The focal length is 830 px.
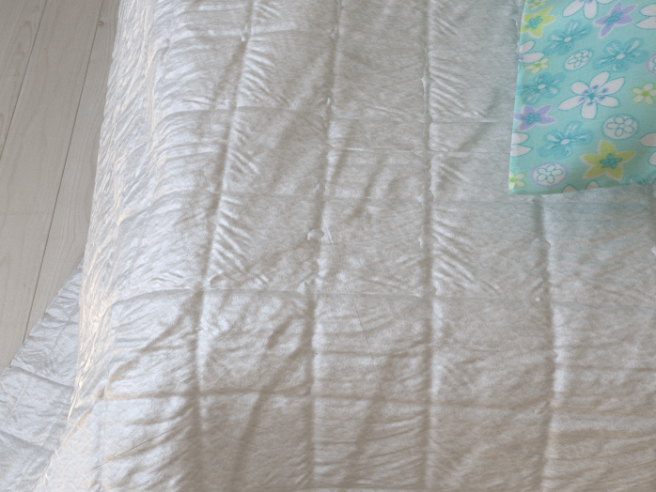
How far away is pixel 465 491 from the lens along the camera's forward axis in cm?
63

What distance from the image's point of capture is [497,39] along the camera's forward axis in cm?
73

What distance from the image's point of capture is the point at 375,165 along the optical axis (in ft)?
2.16

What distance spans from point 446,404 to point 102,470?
0.82 ft

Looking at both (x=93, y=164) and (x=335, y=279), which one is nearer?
(x=335, y=279)

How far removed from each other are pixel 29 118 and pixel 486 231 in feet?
3.22

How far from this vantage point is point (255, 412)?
0.60 metres

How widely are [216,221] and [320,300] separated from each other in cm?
11

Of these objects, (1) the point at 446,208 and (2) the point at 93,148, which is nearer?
(1) the point at 446,208

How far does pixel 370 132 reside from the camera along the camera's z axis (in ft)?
2.20

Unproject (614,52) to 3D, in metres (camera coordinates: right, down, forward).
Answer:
(0.20, -0.13, 0.58)

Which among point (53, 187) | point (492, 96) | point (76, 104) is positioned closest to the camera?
point (492, 96)

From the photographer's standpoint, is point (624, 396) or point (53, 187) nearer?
point (624, 396)

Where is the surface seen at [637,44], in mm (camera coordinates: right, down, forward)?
(211, -138, 569)

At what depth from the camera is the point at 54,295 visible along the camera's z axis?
1183 millimetres

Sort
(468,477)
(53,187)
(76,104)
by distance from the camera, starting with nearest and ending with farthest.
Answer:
(468,477)
(53,187)
(76,104)

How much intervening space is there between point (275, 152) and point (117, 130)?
25cm

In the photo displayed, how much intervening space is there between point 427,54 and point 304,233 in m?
0.21

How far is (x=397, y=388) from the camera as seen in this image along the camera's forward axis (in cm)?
59

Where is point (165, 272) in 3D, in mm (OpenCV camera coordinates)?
(-122, 20, 621)

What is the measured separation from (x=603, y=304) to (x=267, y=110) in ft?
0.97

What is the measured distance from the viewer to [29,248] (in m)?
1.23

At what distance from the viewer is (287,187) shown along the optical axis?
0.65 metres
